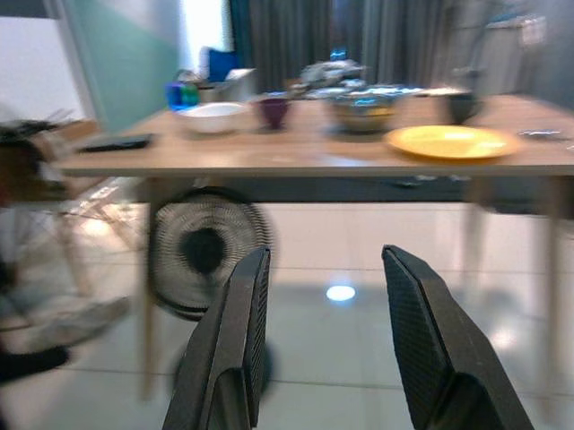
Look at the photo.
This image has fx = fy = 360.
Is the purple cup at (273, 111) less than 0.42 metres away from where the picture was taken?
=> No.
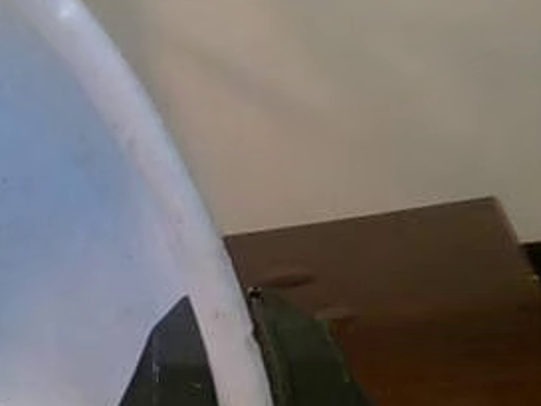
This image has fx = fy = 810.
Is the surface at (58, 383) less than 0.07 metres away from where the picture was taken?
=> No.
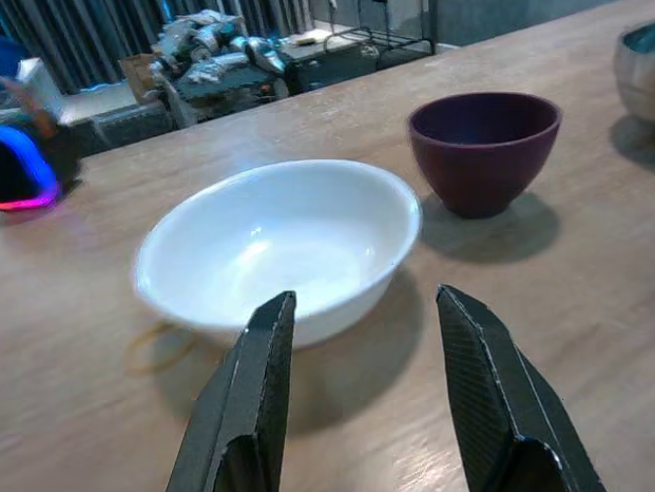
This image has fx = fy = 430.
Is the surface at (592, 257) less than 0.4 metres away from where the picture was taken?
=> Yes.
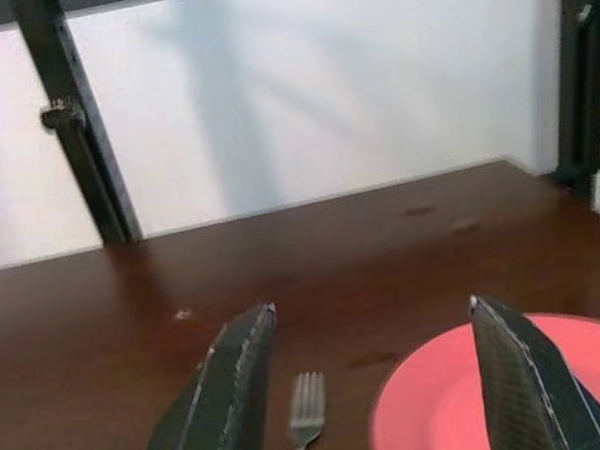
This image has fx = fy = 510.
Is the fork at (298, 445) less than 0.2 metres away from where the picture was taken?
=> No.
